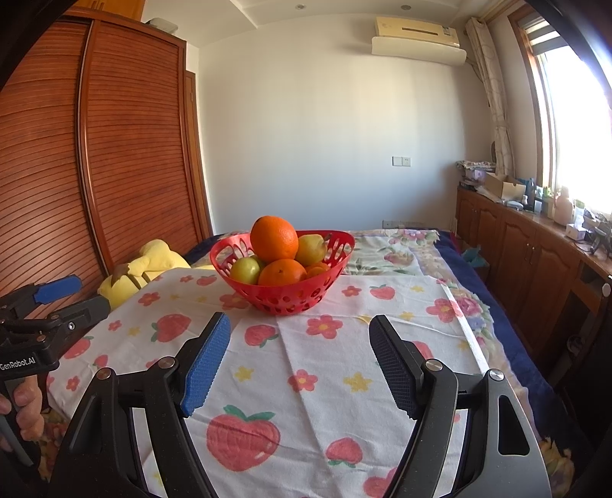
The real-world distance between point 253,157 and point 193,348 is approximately 7.5 ft.
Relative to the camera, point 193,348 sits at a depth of 0.3 ft.
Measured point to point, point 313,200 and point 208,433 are 7.0 ft apart.
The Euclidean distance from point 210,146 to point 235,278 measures 7.4 ft.
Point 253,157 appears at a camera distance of 7.0 ft.
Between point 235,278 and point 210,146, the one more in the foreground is point 235,278.
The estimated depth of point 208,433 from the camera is 0.6 ft.
